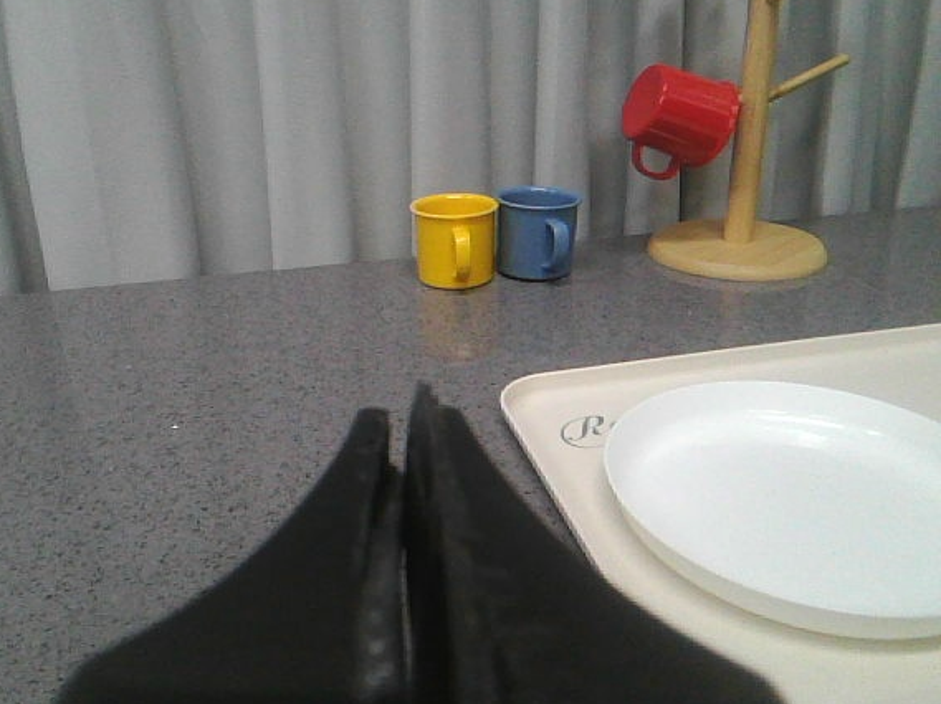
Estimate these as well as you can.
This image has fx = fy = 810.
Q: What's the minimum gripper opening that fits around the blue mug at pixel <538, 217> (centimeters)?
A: 7cm
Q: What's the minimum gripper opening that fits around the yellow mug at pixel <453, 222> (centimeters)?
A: 7cm
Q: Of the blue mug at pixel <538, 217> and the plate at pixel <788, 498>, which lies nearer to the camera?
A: the plate
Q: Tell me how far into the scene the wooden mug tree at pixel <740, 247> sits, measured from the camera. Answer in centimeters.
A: 73cm
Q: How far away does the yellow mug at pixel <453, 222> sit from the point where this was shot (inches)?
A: 26in
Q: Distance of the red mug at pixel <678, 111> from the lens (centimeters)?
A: 66cm
